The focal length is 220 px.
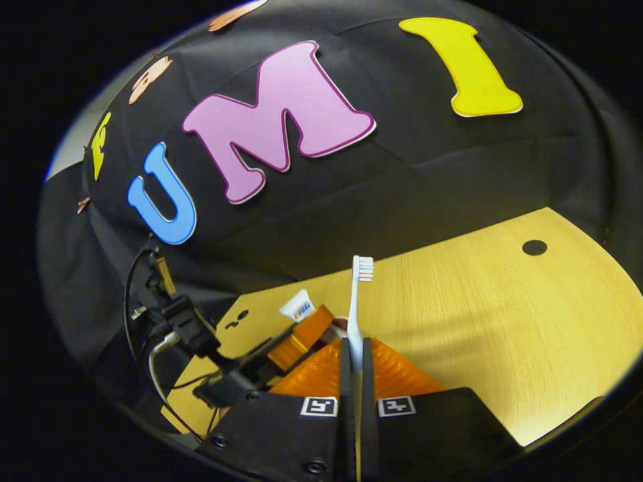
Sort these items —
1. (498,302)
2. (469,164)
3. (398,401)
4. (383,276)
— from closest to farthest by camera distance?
1. (398,401)
2. (498,302)
3. (469,164)
4. (383,276)

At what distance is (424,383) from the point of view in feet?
0.229

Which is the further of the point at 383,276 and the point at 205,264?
the point at 205,264

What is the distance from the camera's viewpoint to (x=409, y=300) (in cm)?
36.2

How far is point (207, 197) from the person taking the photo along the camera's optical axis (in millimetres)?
475

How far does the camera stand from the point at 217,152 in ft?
1.301

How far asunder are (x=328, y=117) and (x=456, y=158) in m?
0.250

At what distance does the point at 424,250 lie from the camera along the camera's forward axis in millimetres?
468

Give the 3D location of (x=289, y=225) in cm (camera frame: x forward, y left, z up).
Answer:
(49.6, 7.5, 4.0)

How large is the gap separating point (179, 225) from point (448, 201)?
2.324 feet

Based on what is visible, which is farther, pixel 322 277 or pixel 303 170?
pixel 322 277

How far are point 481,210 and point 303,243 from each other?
0.429 metres

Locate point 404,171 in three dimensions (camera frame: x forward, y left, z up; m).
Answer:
(0.359, -0.149, 0.150)

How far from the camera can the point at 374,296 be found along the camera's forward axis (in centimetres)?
42.7

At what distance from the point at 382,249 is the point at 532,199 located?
0.408m

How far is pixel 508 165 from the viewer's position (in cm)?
28.3

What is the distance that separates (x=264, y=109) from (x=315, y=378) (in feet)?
1.465

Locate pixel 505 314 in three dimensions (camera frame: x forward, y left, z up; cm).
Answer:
(20.9, -26.2, -12.3)

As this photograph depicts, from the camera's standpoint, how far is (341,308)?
45.1cm

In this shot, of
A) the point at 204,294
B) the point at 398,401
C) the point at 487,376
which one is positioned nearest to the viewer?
the point at 398,401

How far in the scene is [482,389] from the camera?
5.46 inches

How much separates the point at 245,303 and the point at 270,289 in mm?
131

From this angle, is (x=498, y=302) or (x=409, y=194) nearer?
(x=498, y=302)
